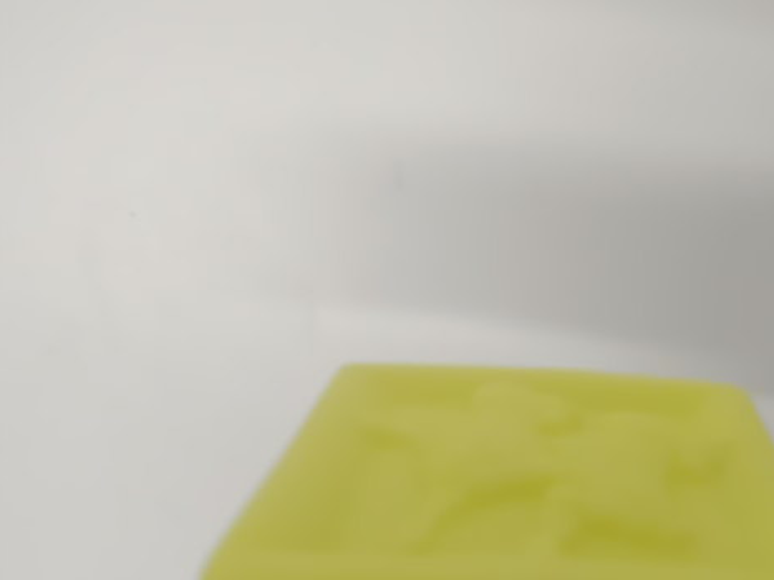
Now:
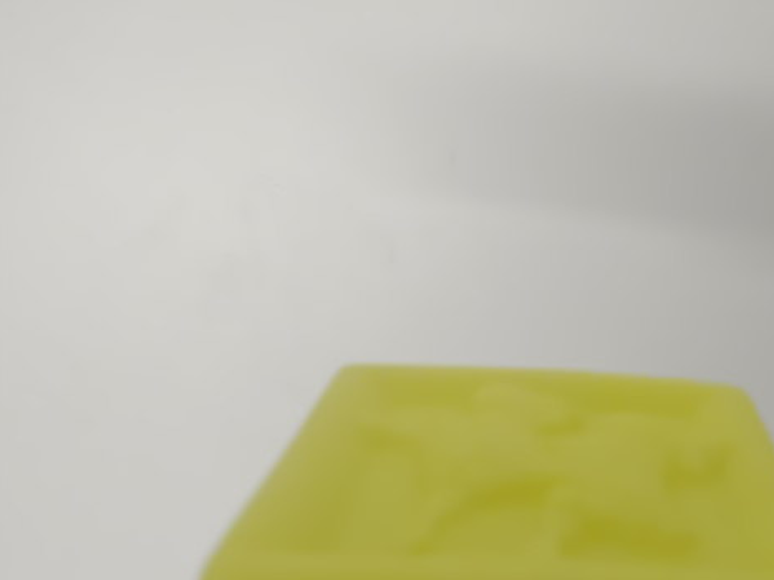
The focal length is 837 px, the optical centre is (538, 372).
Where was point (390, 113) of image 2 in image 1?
[301, 107]
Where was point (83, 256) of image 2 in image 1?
out of view
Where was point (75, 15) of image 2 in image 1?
out of view
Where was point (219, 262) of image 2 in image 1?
[50, 333]
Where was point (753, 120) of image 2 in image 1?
out of view
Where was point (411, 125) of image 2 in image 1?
[335, 125]
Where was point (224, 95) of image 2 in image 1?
[45, 80]
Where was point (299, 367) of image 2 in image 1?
[176, 484]
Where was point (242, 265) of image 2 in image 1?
[85, 338]
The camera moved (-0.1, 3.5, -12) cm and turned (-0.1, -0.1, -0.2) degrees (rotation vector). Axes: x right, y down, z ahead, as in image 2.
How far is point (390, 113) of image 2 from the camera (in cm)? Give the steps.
Same point in image 1: (301, 107)
Lens distortion: small
With the camera's turn undone = (301, 107) rotated by (0.1, 0.1, 0.2) degrees = (303, 105)
Disparity in x = 303 - 390 = -87 px
Pixels from centre = 303 - 538 = -235 px
Depth = (focal length * move right - pixels from centre * move ahead) / disparity = (837 * (-0.1) - (-235) * (-12)) / (-87) = (-83.7 - 2820) / (-87) = -2903.7 / (-87) = 33.4 cm
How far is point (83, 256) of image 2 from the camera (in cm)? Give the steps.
Same point in image 1: out of view, so can't triangulate
Estimated depth ~ 36.1 cm
